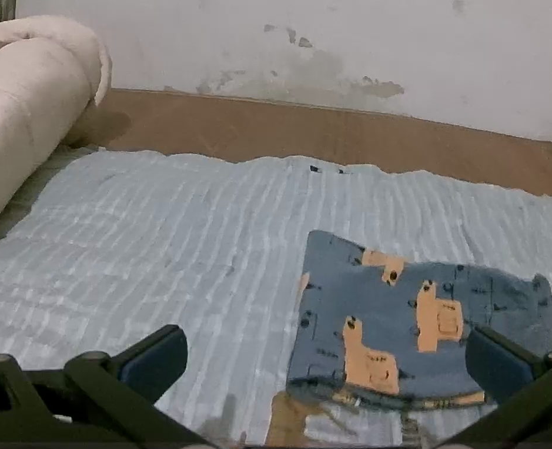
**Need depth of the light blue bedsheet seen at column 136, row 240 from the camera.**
45.4 cm

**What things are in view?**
A folded blue printed cloth, a pale striped sheet, a cream roll, a brown surface, a wall and dark gripper fingers.

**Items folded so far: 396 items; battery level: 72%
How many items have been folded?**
So far, 396 items have been folded.

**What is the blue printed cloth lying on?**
The pale striped sheet.

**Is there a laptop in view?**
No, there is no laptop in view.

